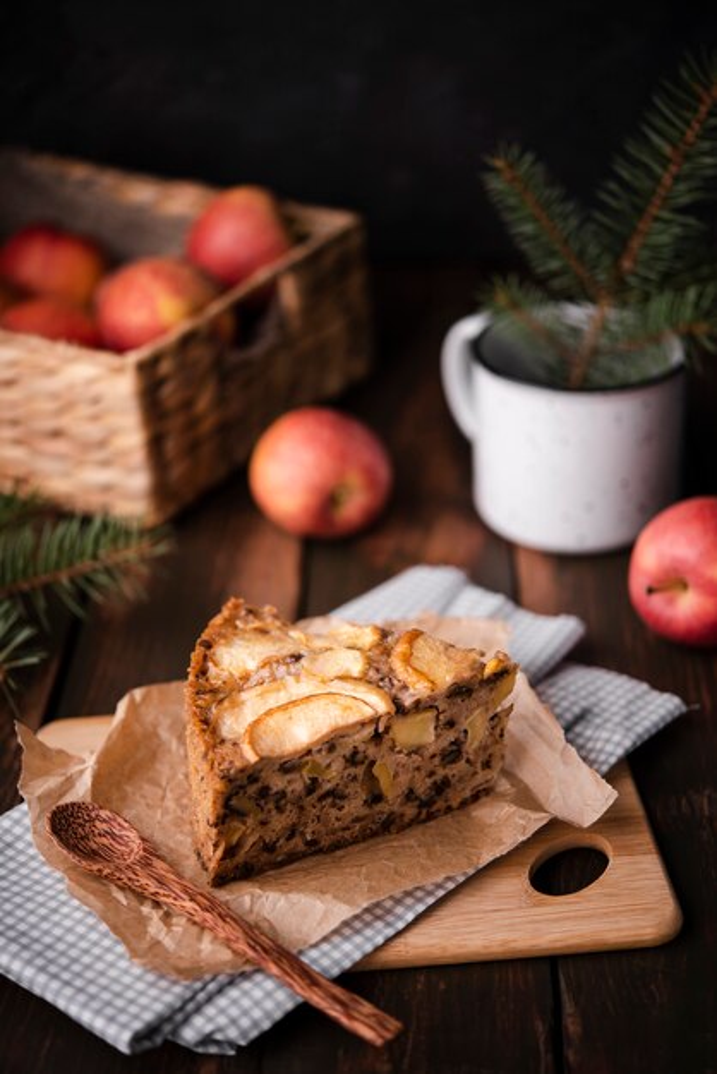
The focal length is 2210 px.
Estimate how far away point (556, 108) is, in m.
1.27
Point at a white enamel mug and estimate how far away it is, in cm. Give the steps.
Location: (565, 448)
Edges: (445, 392), (676, 496)
Size in pixels = sqrt((676 - 445)^2 + (496 - 392)^2) = 253 px
True size ≈ 11.6 cm
Distance = focal length * true size / size in pixels = 2210 * 11.6 / 253 = 101.3 cm
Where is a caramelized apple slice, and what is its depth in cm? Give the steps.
Location: (285, 693)
Edges: (215, 711), (383, 690)
Size in pixels = sqrt((383 - 215)^2 + (711 - 690)^2) = 169 px
True size ≈ 6.2 cm
Distance = focal length * true size / size in pixels = 2210 * 6.2 / 169 = 81.1 cm
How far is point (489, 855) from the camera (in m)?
0.82
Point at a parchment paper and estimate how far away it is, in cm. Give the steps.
Location: (311, 880)
Edges: (38, 850), (614, 793)
Size in pixels = sqrt((614 - 38)^2 + (850 - 793)^2) = 579 px
True size ≈ 21.8 cm
Distance = focal length * true size / size in pixels = 2210 * 21.8 / 579 = 83.2 cm
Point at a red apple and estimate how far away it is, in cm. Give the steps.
Location: (319, 474)
Edges: (251, 458), (390, 488)
Size in pixels = sqrt((390 - 251)^2 + (488 - 458)^2) = 142 px
True size ≈ 6.7 cm
Distance = focal length * true size / size in pixels = 2210 * 6.7 / 142 = 104.3 cm
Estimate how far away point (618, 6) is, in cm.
122.7
